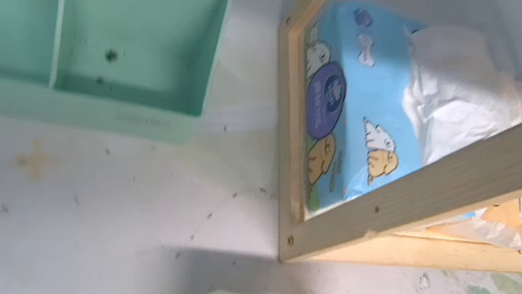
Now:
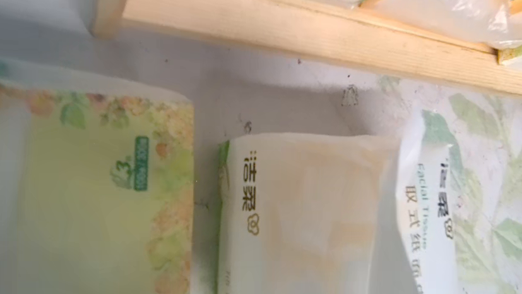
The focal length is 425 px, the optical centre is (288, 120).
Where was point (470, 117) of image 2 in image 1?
[507, 287]
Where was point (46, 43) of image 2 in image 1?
[261, 269]
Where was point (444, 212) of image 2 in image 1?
out of view
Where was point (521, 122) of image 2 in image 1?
out of view
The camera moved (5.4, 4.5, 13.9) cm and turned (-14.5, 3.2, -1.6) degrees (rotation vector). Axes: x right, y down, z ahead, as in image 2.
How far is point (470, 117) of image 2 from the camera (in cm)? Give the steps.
In image 1: (507, 287)
Lens distortion: small, but non-square pixels can throw off triangulation
Depth by eye ≈ 26.4 cm
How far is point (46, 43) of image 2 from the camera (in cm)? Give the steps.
In image 1: (261, 269)
Lens distortion: small, but non-square pixels can throw off triangulation
Depth by eye ≈ 15.6 cm
